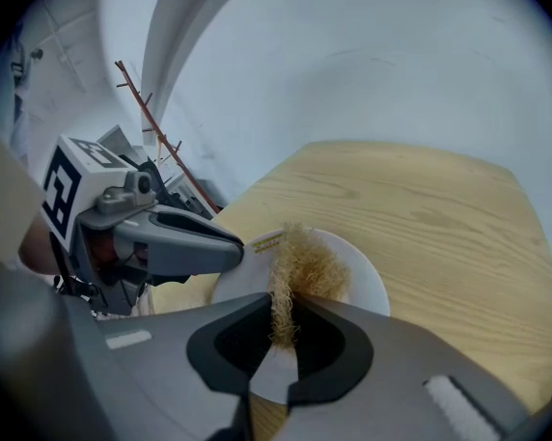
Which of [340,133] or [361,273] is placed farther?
[340,133]

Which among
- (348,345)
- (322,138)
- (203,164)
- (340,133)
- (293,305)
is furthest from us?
(203,164)

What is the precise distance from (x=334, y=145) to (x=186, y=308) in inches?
19.31

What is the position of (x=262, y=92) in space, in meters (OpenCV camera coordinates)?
(-0.049, -0.435, 0.401)

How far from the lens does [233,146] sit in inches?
29.20

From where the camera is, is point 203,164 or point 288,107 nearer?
point 288,107

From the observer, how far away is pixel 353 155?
29.0cm

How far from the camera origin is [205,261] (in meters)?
0.109

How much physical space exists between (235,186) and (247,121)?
0.595 m

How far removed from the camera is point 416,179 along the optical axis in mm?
175

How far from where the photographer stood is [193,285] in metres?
0.202

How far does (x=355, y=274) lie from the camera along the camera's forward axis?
0.369 feet

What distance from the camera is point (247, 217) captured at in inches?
10.97

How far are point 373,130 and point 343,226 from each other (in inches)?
11.96

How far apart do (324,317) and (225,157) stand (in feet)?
3.278

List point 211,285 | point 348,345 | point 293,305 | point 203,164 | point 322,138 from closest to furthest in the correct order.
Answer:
point 348,345
point 293,305
point 211,285
point 322,138
point 203,164

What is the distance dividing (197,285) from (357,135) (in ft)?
1.609

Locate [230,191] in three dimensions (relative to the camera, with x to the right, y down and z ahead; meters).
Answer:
(-0.399, -0.251, 1.231)

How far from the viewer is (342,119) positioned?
1.063 feet

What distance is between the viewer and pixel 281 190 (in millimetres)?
299

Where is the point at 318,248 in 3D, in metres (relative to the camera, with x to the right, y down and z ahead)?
(0.034, 0.023, 0.113)

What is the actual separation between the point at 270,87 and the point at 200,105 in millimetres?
528

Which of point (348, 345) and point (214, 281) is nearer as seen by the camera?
point (348, 345)
